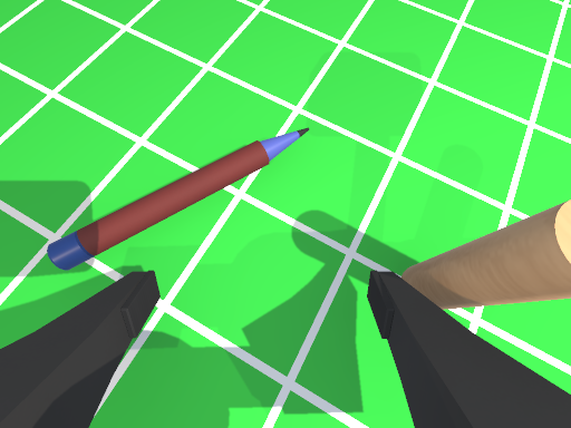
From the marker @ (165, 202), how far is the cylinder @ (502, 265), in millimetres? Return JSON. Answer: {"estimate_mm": 118}
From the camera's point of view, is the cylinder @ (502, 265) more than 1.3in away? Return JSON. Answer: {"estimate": true}
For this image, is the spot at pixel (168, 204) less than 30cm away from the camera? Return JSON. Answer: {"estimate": true}
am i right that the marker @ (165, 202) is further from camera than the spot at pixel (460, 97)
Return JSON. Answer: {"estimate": false}
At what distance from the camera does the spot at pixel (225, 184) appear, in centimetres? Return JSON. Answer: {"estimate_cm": 13.3}
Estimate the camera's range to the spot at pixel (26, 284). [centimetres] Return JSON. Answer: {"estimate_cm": 12.1}
